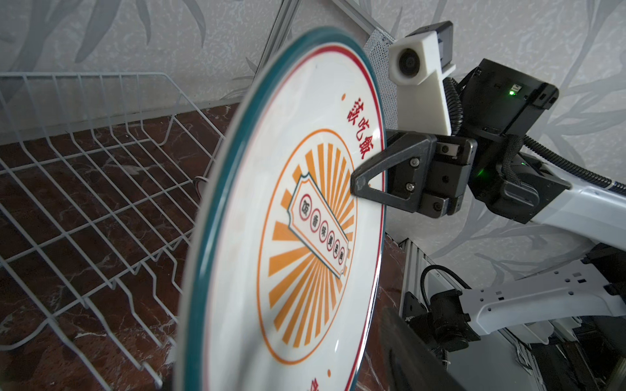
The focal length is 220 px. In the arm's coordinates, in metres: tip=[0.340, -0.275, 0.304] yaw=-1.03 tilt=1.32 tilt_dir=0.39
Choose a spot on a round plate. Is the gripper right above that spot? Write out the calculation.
Round plate: pixel (309, 255)
Going straight down, the gripper lands at: (297, 329)
Error right in the image ≈ -0.001 m
Error up in the image ≈ 0.030 m
Image right, in the arm's axes = (cos(yaw), sin(yaw)) = (cos(-1.03), sin(-1.03)) = (0.515, -0.857)
Image up, in the arm's axes = (-sin(yaw), cos(yaw)) = (0.857, 0.515)
Move = error right * image right + error up * image up = -0.001 * (0.515, -0.857) + 0.030 * (0.857, 0.515) = (0.025, 0.016) m
Target = tip + move = (0.340, -0.275) + (0.025, 0.016) = (0.365, -0.259) m
Distance to move = sqrt(0.025^2 + 0.016^2) = 0.030 m
Lined up (within 0.02 m)? 0.030 >= 0.02, so no
